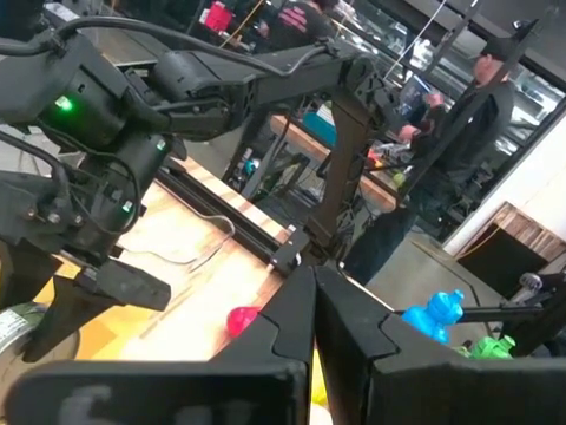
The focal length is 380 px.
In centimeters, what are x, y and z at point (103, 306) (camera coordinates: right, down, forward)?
(-14.2, 7.4, 29.8)

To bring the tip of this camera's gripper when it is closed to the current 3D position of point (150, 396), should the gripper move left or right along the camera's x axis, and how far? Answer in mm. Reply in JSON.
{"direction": "left", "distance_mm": 22}

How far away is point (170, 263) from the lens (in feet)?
1.898

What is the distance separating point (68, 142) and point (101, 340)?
0.780 ft

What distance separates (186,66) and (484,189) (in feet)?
15.582

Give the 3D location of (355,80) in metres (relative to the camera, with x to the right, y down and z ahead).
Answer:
(0.084, -0.152, 0.443)

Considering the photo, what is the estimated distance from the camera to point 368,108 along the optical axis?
1.560ft

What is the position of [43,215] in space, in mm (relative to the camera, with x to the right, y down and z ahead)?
(-163, 2, 256)

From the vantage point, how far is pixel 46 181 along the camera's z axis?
0.877 ft

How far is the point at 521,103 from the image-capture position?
13.232 feet

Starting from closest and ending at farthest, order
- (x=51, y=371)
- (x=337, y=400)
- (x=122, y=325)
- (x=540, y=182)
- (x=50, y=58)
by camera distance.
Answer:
(x=51, y=371) < (x=337, y=400) < (x=50, y=58) < (x=122, y=325) < (x=540, y=182)

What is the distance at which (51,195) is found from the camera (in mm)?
261

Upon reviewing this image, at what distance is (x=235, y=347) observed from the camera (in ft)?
0.200

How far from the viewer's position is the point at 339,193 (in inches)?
24.45

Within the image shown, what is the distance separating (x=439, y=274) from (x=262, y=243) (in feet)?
12.755

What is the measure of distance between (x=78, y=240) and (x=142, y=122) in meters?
0.100

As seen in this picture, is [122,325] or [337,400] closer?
[337,400]

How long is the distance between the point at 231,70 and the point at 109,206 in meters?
0.159

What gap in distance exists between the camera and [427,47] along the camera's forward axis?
13.363ft

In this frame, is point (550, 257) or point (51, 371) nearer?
point (51, 371)

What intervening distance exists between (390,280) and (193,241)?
114.91 inches

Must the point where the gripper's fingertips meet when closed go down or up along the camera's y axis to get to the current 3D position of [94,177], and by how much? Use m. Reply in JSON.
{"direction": "up", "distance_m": 0.046}

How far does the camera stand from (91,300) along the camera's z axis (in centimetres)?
28.6

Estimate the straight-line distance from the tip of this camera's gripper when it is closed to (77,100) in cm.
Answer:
22.5

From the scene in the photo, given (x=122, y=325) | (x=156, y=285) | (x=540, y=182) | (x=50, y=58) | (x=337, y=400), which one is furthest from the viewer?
(x=540, y=182)

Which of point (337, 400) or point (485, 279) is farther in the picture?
point (485, 279)

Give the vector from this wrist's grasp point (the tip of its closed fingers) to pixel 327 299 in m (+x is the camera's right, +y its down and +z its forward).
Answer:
(0.000, -0.001, -0.025)
